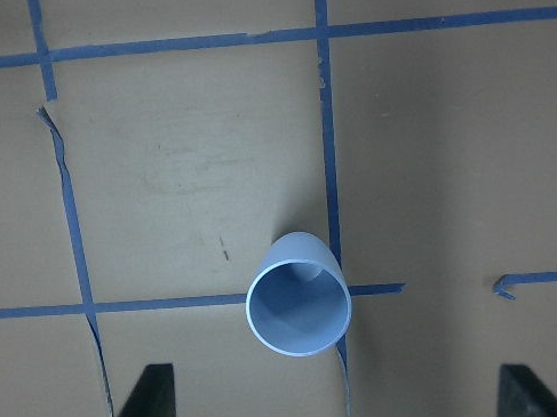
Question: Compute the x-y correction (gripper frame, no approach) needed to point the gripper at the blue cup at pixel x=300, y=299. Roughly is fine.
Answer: To line the gripper up with the blue cup at pixel x=300, y=299 in its own frame, it should move 1 cm left and 8 cm down.

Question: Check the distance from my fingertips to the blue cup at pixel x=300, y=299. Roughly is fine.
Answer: Around 32 cm to the blue cup at pixel x=300, y=299.

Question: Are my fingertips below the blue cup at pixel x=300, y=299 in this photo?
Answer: Yes.

